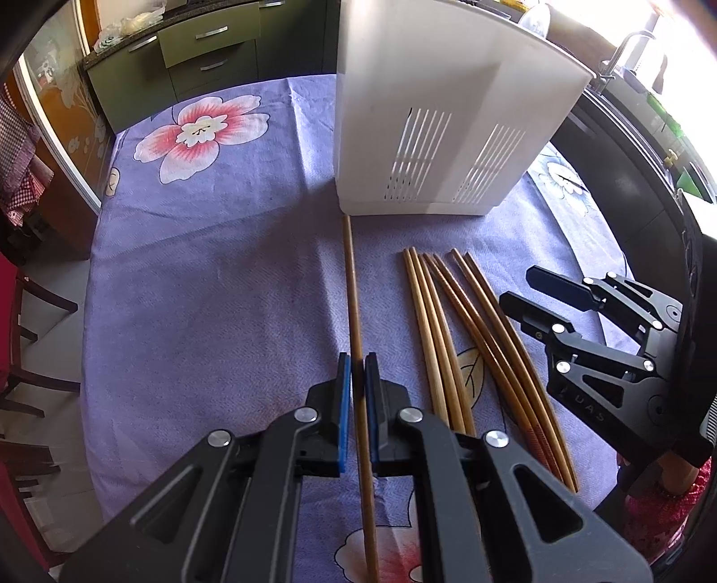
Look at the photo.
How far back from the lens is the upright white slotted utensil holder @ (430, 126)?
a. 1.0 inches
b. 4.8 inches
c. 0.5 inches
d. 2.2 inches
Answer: b
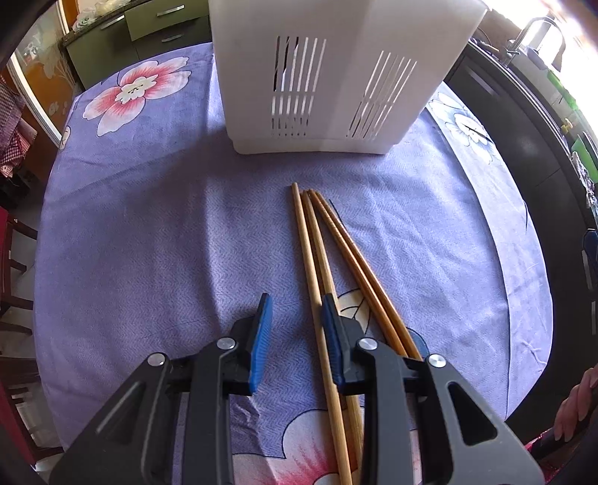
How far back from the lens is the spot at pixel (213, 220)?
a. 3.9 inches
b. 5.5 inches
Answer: b
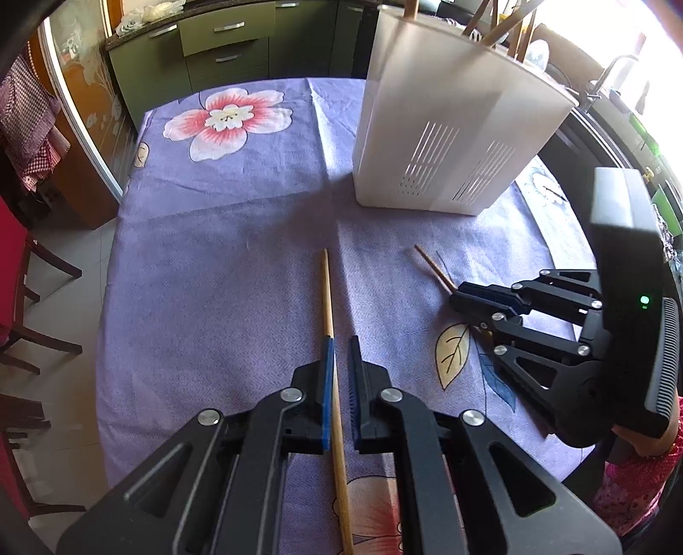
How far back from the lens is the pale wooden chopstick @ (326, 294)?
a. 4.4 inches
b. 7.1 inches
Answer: b
